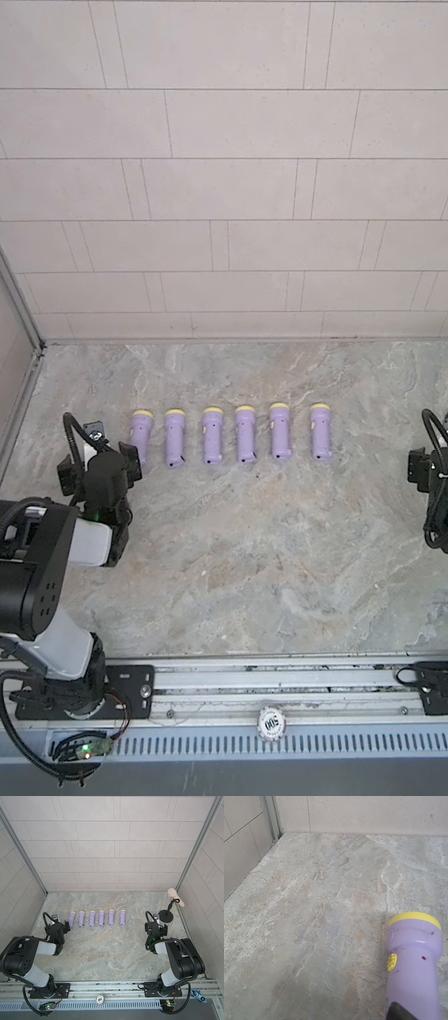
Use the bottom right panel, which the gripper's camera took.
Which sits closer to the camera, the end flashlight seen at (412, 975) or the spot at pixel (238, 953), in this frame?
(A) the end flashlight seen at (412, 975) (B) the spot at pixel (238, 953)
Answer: (A)
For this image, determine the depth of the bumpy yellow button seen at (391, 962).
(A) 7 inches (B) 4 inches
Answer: (A)
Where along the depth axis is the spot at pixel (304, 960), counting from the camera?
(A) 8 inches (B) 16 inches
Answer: (A)
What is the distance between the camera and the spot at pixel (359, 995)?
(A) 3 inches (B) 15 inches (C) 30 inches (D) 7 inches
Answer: (D)
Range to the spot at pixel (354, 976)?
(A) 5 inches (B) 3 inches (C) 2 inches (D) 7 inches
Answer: (D)
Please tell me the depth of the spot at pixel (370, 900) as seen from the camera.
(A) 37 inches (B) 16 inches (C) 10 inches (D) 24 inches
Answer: (C)
